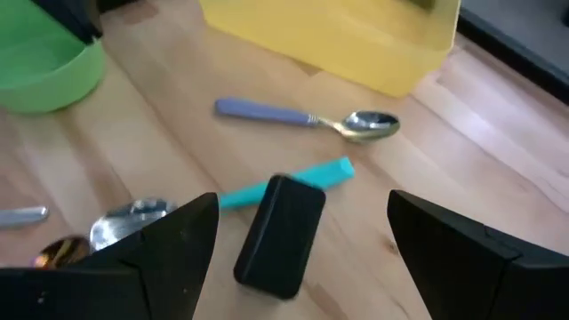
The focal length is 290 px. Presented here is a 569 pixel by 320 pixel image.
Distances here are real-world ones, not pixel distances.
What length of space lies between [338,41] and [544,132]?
0.778 feet

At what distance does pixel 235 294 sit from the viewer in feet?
0.648

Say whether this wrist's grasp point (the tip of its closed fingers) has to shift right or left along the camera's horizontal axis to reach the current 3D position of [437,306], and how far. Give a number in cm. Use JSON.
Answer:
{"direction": "right", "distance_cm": 3.7}

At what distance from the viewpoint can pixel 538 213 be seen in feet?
0.826

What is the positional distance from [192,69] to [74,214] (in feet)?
0.534

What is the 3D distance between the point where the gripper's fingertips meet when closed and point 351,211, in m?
0.135

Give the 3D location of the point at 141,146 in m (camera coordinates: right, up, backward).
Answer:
(-0.118, 0.011, -0.242)

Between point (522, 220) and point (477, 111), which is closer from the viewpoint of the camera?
point (522, 220)

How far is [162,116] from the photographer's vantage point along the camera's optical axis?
0.846ft

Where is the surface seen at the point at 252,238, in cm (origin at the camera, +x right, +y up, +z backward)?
(-1.5, -3.9, -14.2)

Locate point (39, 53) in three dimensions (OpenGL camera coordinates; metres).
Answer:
(-0.225, 0.098, -0.265)

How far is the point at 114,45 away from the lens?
0.953 feet

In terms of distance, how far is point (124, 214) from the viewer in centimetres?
19.7

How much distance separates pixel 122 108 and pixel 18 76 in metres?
0.097

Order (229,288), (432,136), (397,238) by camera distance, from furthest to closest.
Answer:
(432,136)
(229,288)
(397,238)

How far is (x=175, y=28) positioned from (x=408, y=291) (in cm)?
33.0

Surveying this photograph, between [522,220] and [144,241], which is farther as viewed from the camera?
[522,220]

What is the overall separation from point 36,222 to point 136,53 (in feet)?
0.575

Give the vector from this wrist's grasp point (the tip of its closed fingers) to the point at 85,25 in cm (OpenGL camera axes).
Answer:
(-9.7, 7.7, -1.6)

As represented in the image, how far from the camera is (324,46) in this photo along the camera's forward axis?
278 millimetres

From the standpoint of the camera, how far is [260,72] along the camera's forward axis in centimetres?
29.4

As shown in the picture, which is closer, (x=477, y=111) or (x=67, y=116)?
(x=67, y=116)

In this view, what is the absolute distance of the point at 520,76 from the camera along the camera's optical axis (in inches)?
13.17

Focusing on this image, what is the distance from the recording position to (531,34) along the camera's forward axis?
1.160 ft

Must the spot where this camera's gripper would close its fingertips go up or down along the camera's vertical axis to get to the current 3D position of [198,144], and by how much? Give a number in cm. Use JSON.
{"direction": "up", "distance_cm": 3.1}

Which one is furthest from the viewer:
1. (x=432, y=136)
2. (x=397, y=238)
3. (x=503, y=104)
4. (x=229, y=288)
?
(x=503, y=104)

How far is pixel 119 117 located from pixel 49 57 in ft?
0.318
